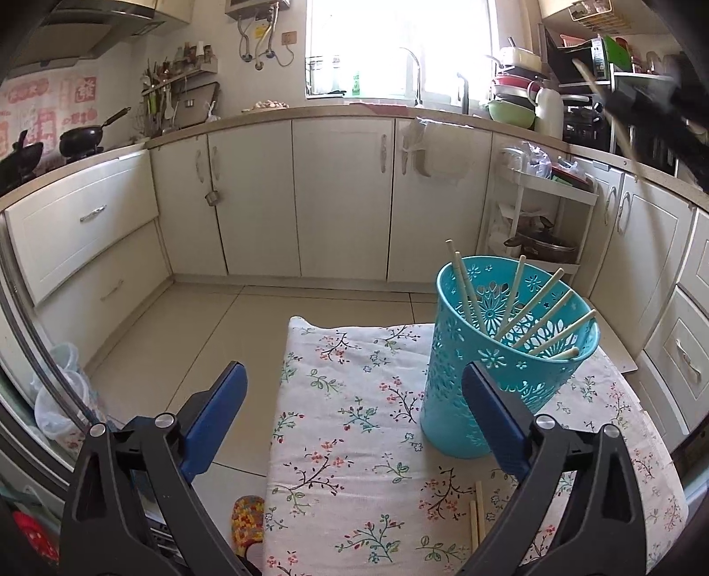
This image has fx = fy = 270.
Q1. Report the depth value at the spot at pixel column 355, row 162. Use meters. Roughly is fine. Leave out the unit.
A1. 0.92

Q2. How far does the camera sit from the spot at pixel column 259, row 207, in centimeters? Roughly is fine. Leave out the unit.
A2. 103

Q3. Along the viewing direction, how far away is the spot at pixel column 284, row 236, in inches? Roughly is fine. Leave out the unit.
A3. 43

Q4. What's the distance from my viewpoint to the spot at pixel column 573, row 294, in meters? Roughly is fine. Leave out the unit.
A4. 0.17

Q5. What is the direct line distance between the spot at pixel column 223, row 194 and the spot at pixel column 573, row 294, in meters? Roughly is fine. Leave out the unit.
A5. 1.17

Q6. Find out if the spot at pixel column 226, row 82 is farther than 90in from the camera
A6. No.

